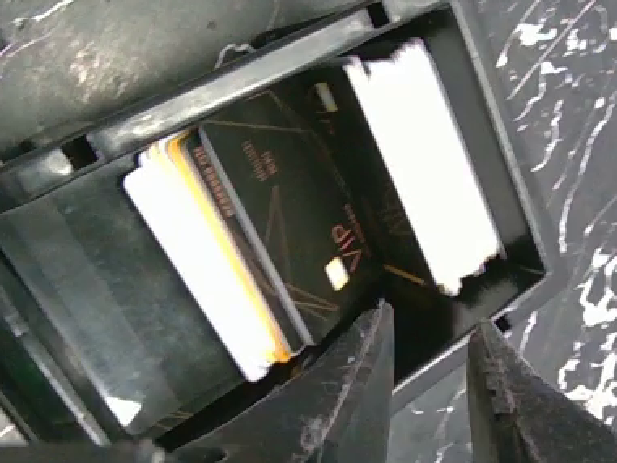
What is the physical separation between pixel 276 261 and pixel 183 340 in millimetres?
44

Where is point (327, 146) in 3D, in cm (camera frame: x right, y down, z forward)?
(0.8, -3.2, 26.9)

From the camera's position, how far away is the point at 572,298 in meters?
0.36

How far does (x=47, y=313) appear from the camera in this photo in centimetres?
24.1

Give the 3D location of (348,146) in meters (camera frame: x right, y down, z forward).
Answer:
(0.015, -0.031, 0.255)

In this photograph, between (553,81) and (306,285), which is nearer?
(306,285)

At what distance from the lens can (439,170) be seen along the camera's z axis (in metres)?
0.24

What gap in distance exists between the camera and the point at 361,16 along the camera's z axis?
20.4 centimetres

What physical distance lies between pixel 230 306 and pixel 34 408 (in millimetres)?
65

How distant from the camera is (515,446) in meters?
0.08

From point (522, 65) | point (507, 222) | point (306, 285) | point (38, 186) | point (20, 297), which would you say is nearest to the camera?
point (38, 186)

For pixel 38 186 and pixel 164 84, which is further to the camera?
pixel 164 84

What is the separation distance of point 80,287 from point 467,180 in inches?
5.32

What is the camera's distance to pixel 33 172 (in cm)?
17.9

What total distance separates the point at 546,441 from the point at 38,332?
186 mm

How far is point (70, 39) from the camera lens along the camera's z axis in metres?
0.25

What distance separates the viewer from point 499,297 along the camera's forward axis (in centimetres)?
24.8

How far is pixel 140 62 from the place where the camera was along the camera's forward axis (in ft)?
0.85

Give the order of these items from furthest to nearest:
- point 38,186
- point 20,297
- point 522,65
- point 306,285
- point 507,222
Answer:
point 522,65 > point 306,285 > point 507,222 > point 20,297 > point 38,186

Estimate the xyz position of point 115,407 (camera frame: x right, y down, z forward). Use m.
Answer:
(-0.065, 0.061, 0.255)

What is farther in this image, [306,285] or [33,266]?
[306,285]

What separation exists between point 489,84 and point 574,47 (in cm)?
14.2
